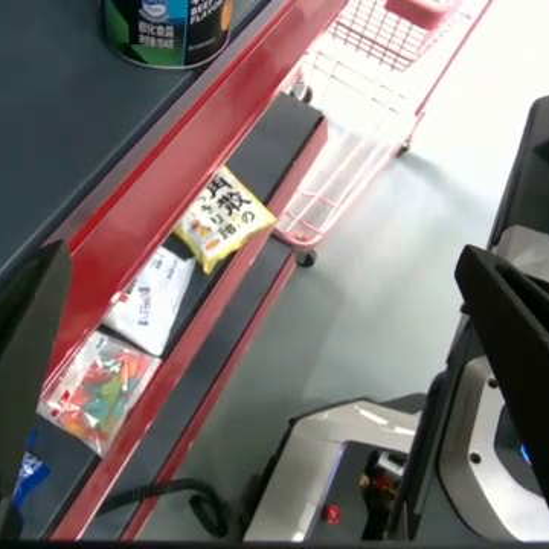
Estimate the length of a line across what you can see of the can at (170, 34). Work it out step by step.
Real size ≈ 6.2 cm
Endpoints: (105, 34), (229, 34)
Apparent size = 229 − 105 = 124 px
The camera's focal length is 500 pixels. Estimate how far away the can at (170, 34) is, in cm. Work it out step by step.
Distance = focal length × real size ÷ apparent size = 500 × 6.2 ÷ 124 = 25.0 cm
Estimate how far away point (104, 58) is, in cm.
24.9
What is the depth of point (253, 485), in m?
1.059
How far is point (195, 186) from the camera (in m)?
0.259
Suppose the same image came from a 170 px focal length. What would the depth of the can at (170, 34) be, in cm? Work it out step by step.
Distance = focal length × real size ÷ apparent size = 170 × 6.2 ÷ 124 = 8.5 cm
